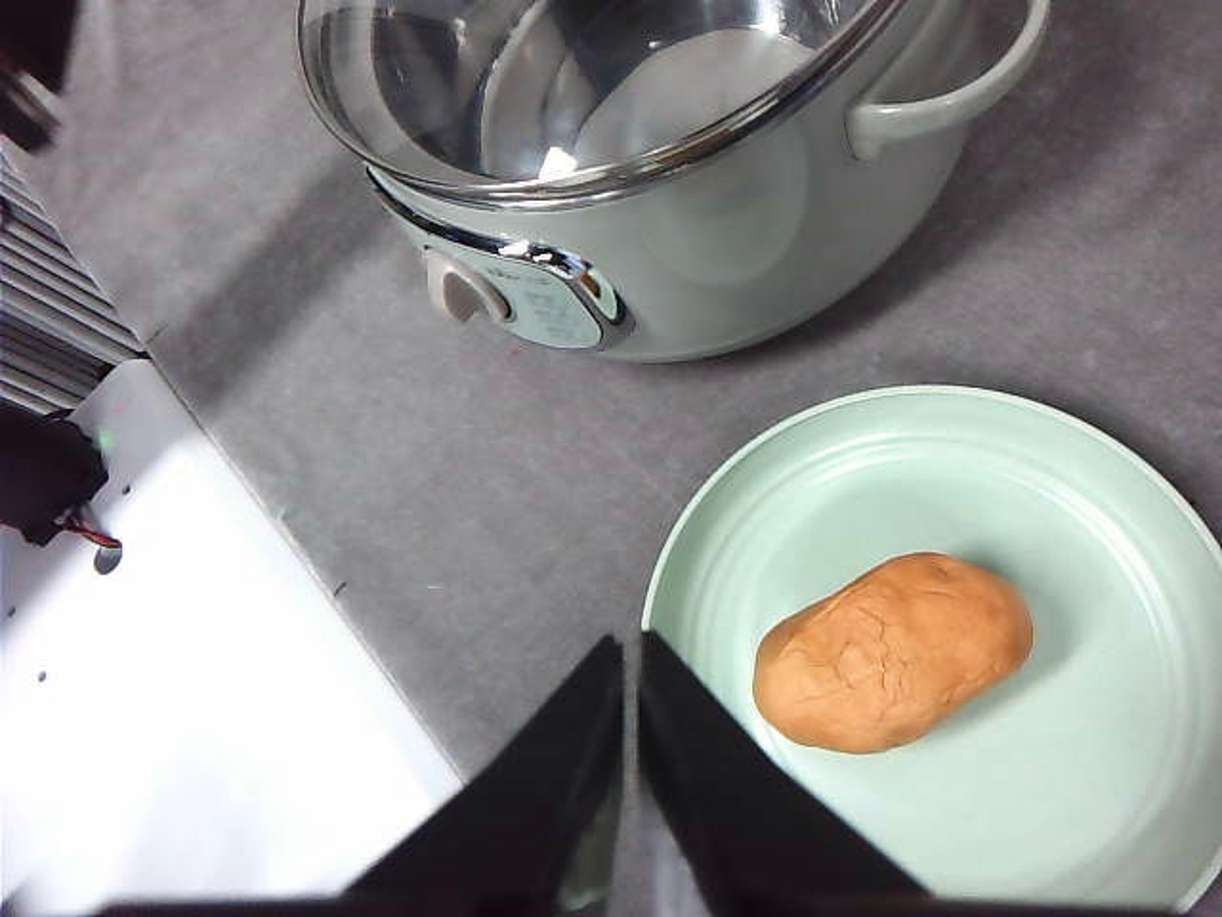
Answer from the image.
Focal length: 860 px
End to end, the potato spans about 0.089 meters.
As for the plate and the potato, the farther away is the plate.
